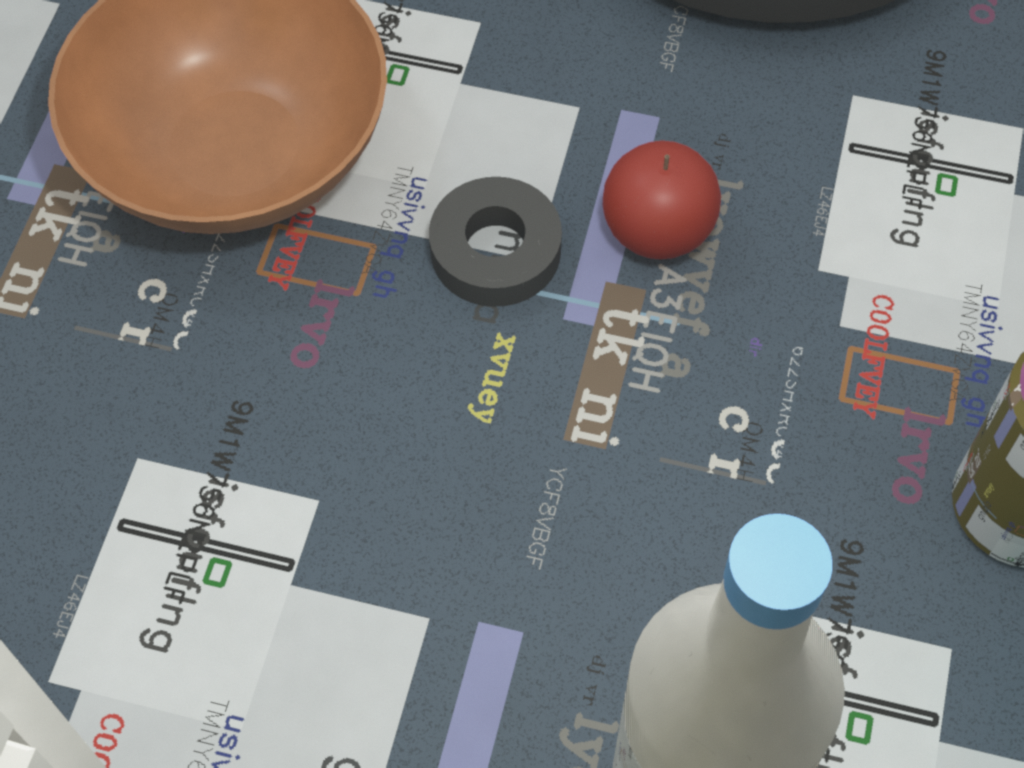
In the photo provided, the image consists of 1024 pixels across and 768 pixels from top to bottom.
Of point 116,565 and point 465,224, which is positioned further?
point 465,224

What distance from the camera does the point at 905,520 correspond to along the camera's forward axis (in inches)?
32.23

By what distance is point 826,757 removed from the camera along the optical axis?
0.763 m

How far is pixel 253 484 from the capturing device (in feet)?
2.724

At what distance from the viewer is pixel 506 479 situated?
831 mm

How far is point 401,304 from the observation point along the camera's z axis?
34.61 inches

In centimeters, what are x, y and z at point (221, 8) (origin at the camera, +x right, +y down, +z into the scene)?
(-16.4, -21.1, 93.6)

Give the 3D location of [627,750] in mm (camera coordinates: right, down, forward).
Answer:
(43, 138, 624)

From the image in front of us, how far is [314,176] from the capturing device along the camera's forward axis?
2.971 ft

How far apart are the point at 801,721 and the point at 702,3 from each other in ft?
1.675

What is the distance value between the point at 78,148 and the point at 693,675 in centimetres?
49.0

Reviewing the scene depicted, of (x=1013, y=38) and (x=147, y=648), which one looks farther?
(x=1013, y=38)

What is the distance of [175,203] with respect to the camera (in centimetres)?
90.0

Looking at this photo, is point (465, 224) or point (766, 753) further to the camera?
point (465, 224)

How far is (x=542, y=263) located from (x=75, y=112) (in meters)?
0.264

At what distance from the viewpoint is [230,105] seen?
937 mm

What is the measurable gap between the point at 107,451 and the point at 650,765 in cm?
36.7
